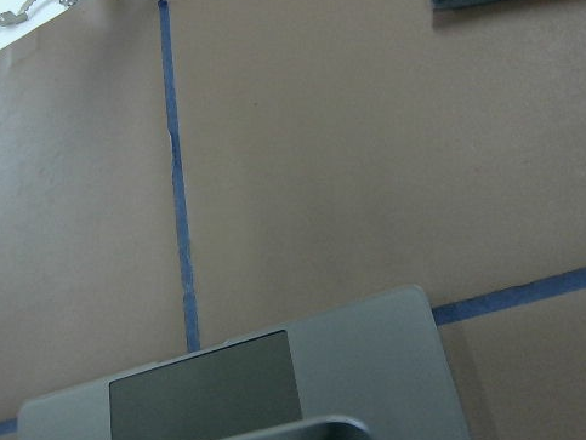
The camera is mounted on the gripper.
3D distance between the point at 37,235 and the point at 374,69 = 0.310 m
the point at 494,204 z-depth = 0.317 m
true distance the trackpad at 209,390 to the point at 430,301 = 0.144 m
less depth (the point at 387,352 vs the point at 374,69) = the point at 387,352
